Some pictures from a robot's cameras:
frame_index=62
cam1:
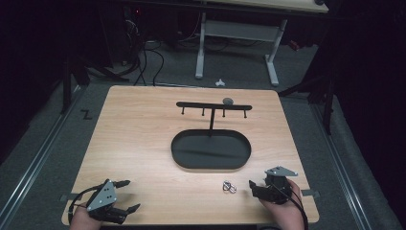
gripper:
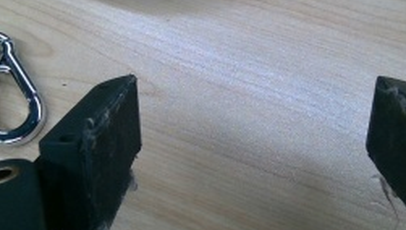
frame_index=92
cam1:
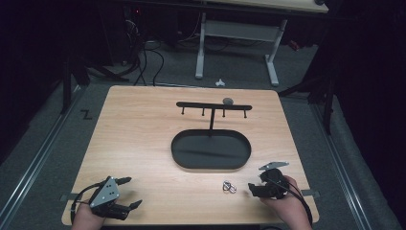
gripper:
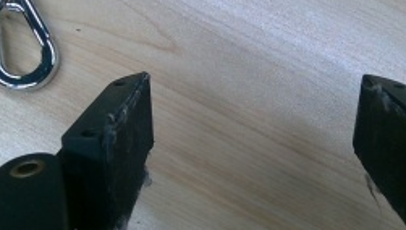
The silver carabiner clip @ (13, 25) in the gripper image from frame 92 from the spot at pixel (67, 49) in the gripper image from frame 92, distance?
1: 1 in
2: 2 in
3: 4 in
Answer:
1
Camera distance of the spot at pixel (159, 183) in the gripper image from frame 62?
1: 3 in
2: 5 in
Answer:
2
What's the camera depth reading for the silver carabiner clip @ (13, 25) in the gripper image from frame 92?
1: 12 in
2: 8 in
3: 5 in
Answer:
3
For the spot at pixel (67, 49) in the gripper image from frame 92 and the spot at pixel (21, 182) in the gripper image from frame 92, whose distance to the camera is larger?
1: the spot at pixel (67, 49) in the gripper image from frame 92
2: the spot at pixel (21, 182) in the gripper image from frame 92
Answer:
1
